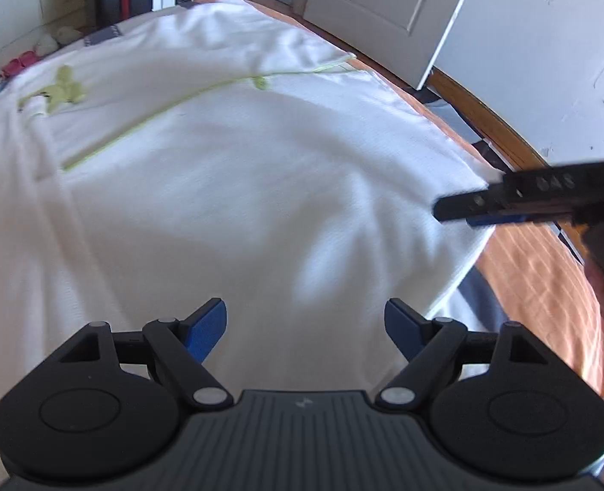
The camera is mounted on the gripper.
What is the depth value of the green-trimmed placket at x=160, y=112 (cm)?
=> The camera is 27.0 cm from the green-trimmed placket at x=160, y=112.
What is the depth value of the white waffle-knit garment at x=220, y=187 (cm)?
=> The camera is 24.4 cm from the white waffle-knit garment at x=220, y=187.
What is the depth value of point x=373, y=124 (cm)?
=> The camera is 31.7 cm from point x=373, y=124.
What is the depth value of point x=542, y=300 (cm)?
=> The camera is 24.3 cm from point x=542, y=300.
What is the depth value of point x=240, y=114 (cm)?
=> The camera is 28.2 cm from point x=240, y=114.
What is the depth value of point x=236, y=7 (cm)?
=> The camera is 41.3 cm from point x=236, y=7.
